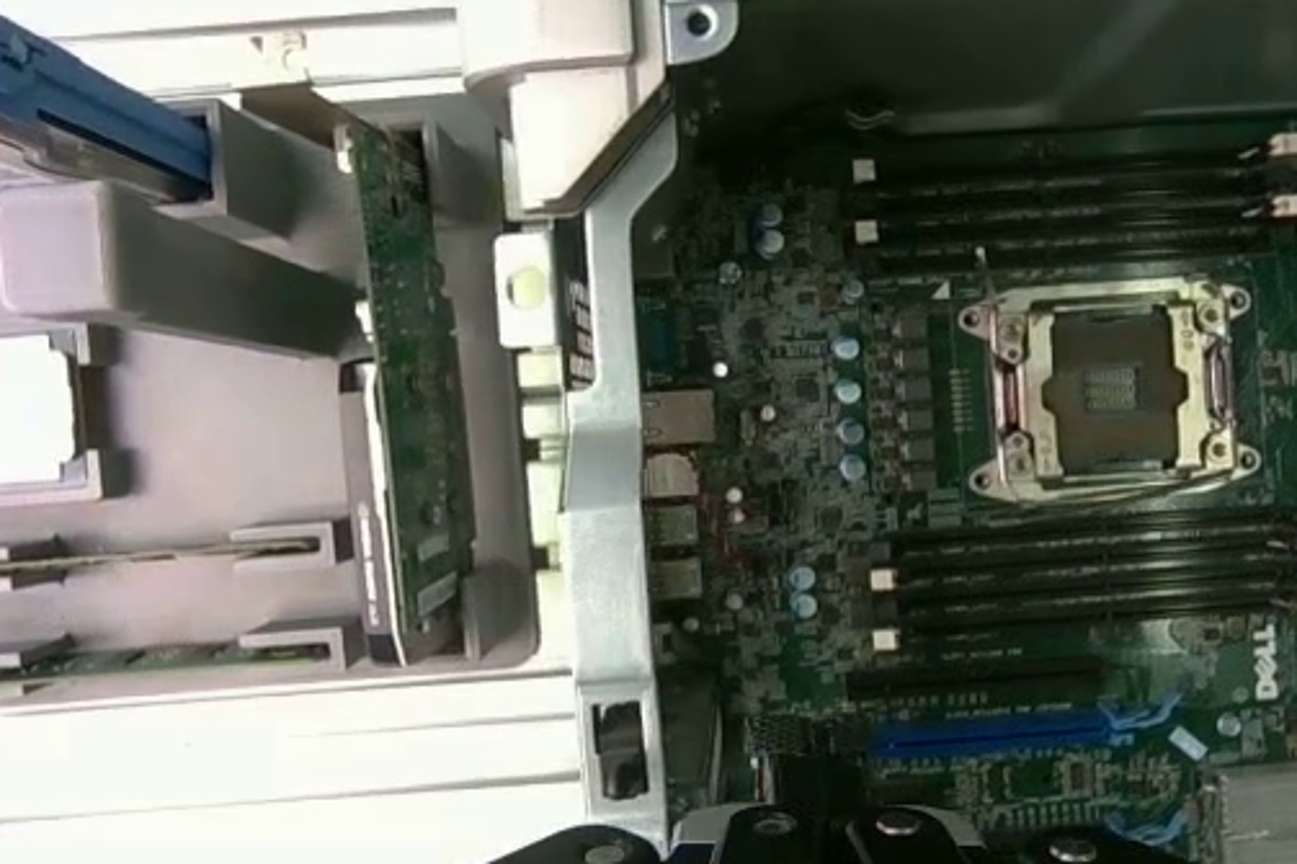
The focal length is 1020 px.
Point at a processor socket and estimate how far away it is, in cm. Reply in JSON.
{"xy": [1112, 370], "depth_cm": 35.2}
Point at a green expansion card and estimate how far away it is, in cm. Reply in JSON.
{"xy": [413, 511], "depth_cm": 30.4}
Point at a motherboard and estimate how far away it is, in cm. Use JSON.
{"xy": [1076, 455], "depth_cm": 35.2}
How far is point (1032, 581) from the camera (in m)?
0.354
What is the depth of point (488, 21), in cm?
20.3
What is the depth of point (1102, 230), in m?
0.351
